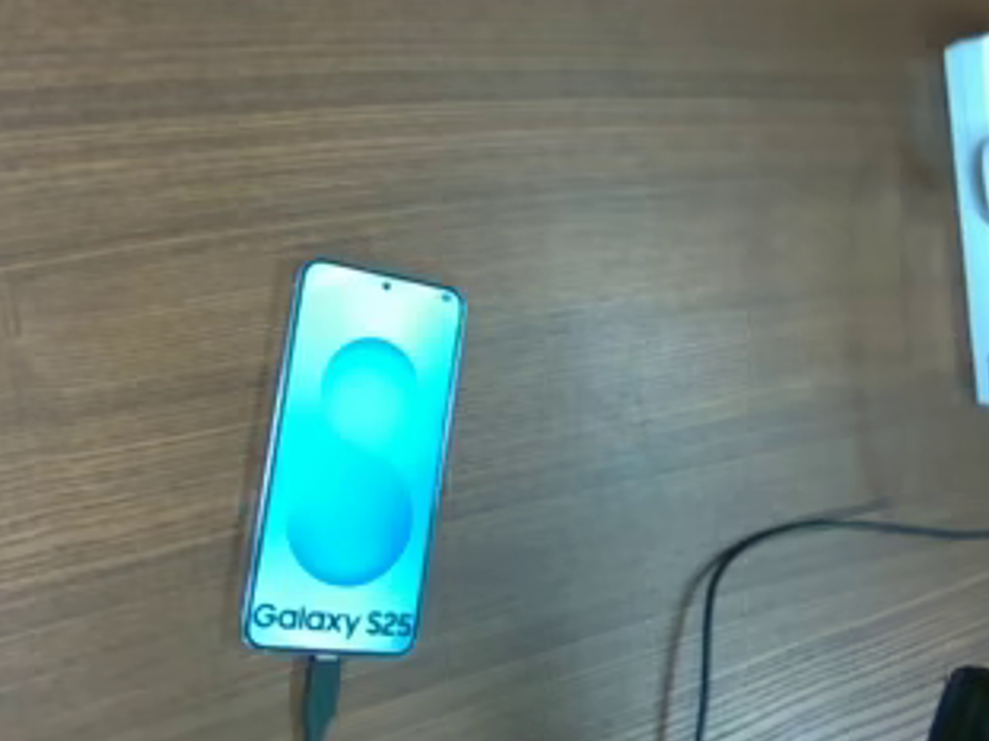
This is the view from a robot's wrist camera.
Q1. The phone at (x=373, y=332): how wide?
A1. Something like 2.7 in.

